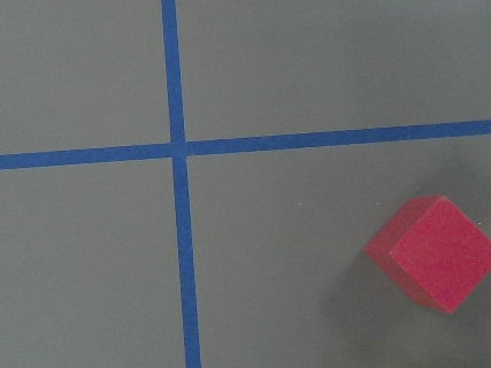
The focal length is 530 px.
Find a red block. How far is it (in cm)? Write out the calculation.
Location: (430, 248)
Endpoints: (395, 215), (473, 289)
Apparent size = √((473 − 395)² + (289 − 215)²) = 108 px
Actual size ≈ 6.3 cm
Depth = focal length × actual size / apparent size = 530 × 6.3 / 108 = 30.9 cm
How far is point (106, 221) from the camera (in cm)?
36.3
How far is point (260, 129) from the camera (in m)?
0.371
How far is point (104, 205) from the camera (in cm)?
36.5
